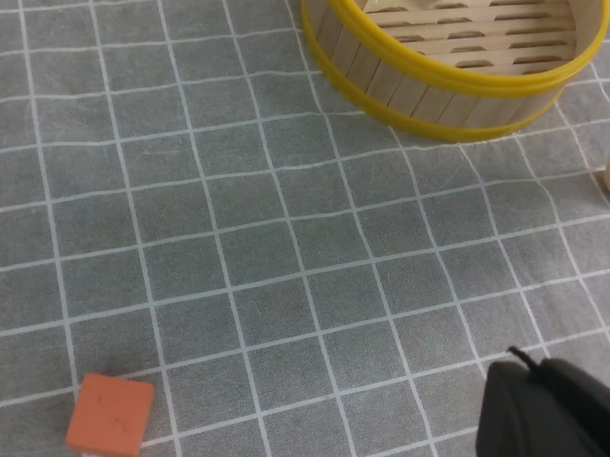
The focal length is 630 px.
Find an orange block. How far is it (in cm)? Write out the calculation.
Location: (110, 415)
Opposite edges: (101, 456), (118, 377)
Size in the image = sqrt((118 - 101)^2 + (456 - 377)^2) = 81 px
True size ≈ 3.9 cm
Distance from the camera = focal length * true size / size in the image = 630 * 3.9 / 81 = 30.3 cm
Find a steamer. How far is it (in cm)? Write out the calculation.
Location: (446, 79)
Opposite edges: (318, 65), (587, 65)
Size in the image = 587 - 318 = 269 px
True size ≈ 18.6 cm
Distance from the camera = focal length * true size / size in the image = 630 * 18.6 / 269 = 43.6 cm
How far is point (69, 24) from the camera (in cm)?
45.6
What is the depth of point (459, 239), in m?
0.444
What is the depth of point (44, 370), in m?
0.354
